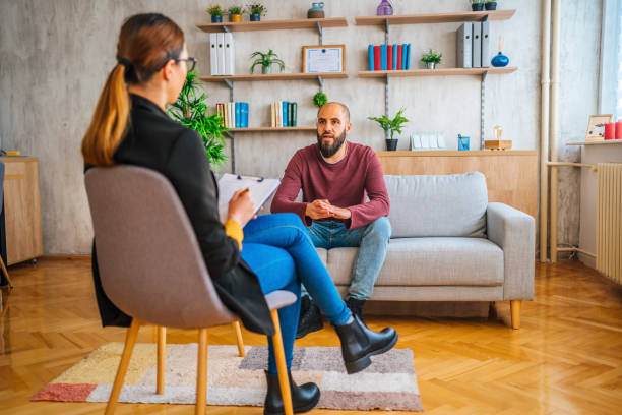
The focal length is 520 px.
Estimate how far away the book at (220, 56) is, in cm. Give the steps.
Edge pixels: (220, 32), (220, 75)
Physical size ≈ 36.2 cm
Size in pixels = 75 - 32 = 43 px
Distance = focal length * physical size / size in pixels = 520 * 36.2 / 43 = 437.8 cm
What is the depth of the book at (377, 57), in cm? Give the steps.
Edge pixels: (377, 45), (377, 70)
Physical size ≈ 21.2 cm
Size in pixels = 70 - 45 = 25 px
Distance = focal length * physical size / size in pixels = 520 * 21.2 / 25 = 441.0 cm
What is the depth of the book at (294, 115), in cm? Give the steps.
Edge pixels: (294, 102), (294, 126)
Physical size ≈ 21.1 cm
Size in pixels = 126 - 102 = 24 px
Distance = focal length * physical size / size in pixels = 520 * 21.1 / 24 = 457.2 cm
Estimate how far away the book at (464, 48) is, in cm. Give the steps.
Edge pixels: (464, 23), (464, 68)
Physical size ≈ 36.1 cm
Size in pixels = 68 - 23 = 45 px
Distance = focal length * physical size / size in pixels = 520 * 36.1 / 45 = 417.2 cm
